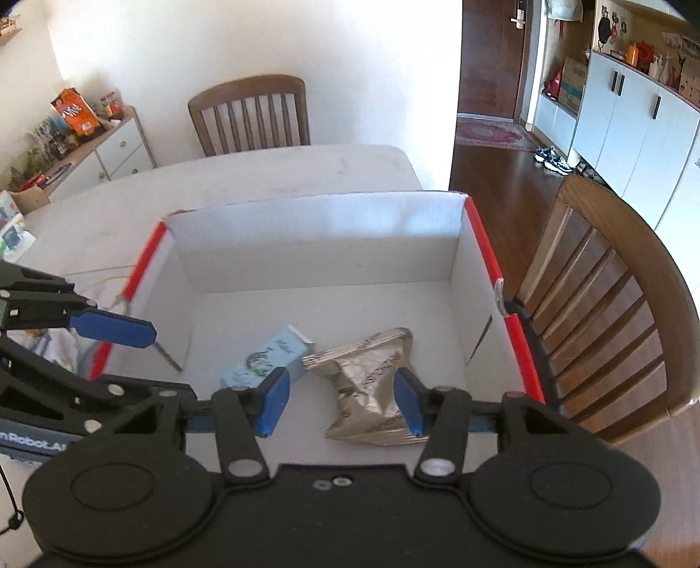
[INFO] depth at the spot at <429, 361>: 10.9 inches
[INFO] the white cardboard box seen at <315, 232> depth from viewpoint: 11.2 inches
[INFO] direct distance the spot at <520, 209>–the white cardboard box seen at <315, 232>: 69.0 inches
[INFO] larger camera distance the spot at <520, 209> or the spot at <468, 58>: the spot at <468, 58>
[INFO] the spot at <387, 38> → the spot at <540, 322> length: 39.6 inches
[INFO] camera-nearest of the spot at <304, 304> and the spot at <540, 322>: the spot at <304, 304>
[INFO] nearest to cam (the spot at <387, 38>|the spot at <309, 105>): the spot at <387, 38>
